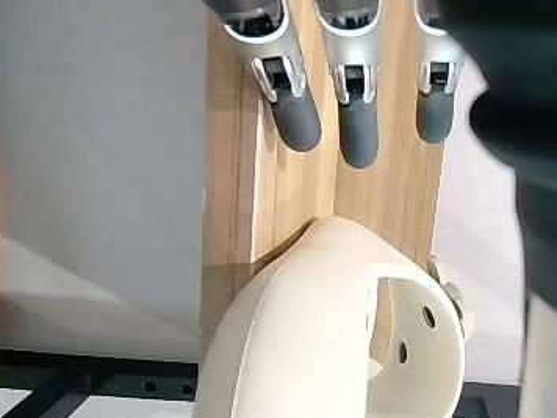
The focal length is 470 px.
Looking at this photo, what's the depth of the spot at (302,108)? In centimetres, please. 12.6
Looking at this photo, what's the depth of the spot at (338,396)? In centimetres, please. 12.3
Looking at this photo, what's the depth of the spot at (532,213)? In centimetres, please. 6.2
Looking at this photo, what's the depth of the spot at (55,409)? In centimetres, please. 39.1
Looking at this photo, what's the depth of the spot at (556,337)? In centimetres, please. 5.8
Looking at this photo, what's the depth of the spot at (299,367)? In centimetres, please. 12.0
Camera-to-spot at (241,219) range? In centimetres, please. 12.9
